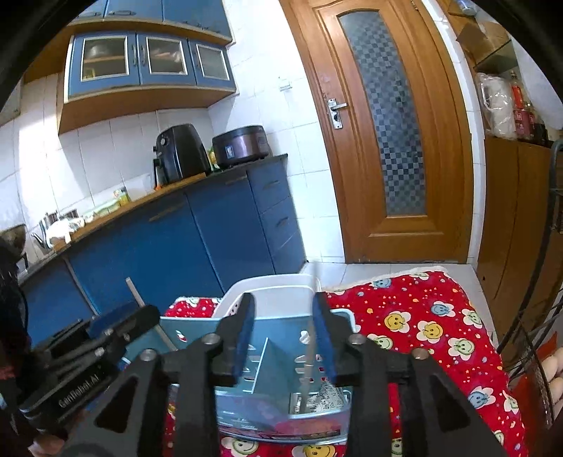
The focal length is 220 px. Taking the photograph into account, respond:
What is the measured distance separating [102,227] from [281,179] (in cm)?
103.1

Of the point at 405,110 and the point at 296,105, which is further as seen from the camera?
the point at 296,105

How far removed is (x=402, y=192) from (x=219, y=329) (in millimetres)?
1248

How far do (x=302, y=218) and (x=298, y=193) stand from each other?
17.8 cm

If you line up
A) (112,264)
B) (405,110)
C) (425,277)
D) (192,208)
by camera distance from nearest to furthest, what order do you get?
(425,277) < (112,264) < (192,208) < (405,110)

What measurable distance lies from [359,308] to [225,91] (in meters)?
1.436

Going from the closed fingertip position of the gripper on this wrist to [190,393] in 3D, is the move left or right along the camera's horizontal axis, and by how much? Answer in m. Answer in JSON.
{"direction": "left", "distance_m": 0.030}

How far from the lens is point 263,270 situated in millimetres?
1114

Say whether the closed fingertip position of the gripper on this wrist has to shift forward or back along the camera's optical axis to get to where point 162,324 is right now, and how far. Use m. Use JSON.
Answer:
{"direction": "forward", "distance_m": 0.050}

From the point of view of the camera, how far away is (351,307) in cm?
30.7

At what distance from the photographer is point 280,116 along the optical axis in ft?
3.818

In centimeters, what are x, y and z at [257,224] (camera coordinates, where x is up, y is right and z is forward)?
(10.1, -12.2, 107.2)

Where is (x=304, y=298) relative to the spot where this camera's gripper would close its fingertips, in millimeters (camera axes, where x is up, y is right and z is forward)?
(-37, 30, 155)

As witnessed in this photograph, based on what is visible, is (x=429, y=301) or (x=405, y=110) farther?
(x=405, y=110)

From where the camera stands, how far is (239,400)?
0.097 metres

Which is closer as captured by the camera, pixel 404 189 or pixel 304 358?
pixel 304 358

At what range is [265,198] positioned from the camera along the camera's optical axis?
1127mm

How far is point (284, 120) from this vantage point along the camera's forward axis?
3.840 feet

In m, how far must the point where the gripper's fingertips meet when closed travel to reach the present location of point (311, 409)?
0.141

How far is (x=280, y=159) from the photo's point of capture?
48.46 inches

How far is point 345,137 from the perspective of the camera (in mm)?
1051

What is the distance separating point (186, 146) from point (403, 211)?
1.205 m

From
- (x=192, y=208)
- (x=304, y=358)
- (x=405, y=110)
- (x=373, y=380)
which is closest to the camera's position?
(x=373, y=380)

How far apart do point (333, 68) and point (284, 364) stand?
4.301ft

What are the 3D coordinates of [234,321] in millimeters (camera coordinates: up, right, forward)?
(-36, -22, 94)

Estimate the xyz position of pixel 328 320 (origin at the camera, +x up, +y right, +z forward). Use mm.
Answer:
(-35, 22, 95)

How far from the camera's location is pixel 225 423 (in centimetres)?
12.4
